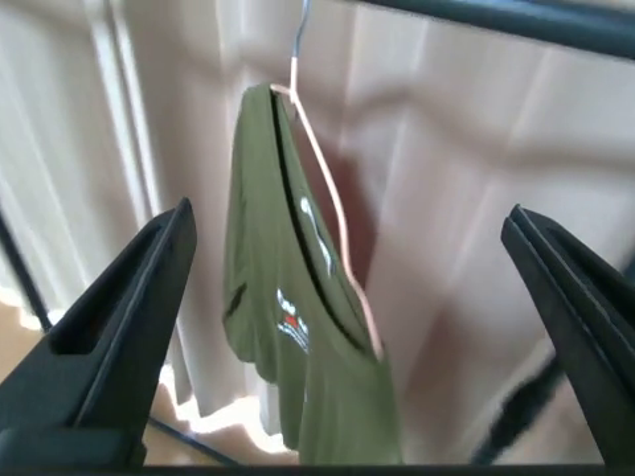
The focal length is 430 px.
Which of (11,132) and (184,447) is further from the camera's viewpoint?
(184,447)

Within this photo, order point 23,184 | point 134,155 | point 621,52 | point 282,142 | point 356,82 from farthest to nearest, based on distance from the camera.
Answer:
point 23,184 > point 134,155 > point 356,82 > point 282,142 > point 621,52

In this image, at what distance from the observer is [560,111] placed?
1.314ft

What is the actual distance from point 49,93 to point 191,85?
0.912ft

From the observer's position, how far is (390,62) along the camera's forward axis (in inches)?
16.68

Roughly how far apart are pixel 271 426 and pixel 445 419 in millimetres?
508

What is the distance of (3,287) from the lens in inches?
55.02

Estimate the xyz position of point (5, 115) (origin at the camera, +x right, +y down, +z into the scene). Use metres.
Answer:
(-0.556, -0.219, 0.763)

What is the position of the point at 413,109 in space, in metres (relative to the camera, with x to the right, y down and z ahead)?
(0.098, -0.130, 0.432)

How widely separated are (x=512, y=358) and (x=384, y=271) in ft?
0.727

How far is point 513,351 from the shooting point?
59.5 centimetres

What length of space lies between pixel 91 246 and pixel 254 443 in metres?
0.648

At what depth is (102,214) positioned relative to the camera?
86.6cm

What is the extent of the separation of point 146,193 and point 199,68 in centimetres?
21.7

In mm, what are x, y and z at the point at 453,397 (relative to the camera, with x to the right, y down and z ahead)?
(234, 275, 730)

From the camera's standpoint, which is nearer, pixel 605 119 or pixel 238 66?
pixel 605 119

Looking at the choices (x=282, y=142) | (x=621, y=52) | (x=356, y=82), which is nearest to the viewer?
(x=621, y=52)

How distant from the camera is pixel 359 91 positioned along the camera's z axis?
46.3 cm

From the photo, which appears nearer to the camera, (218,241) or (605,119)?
(605,119)

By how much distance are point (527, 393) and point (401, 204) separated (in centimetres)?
24.7

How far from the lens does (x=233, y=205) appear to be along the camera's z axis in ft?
1.947

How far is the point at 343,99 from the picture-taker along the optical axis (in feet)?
1.585

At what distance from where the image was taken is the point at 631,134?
37.6 cm
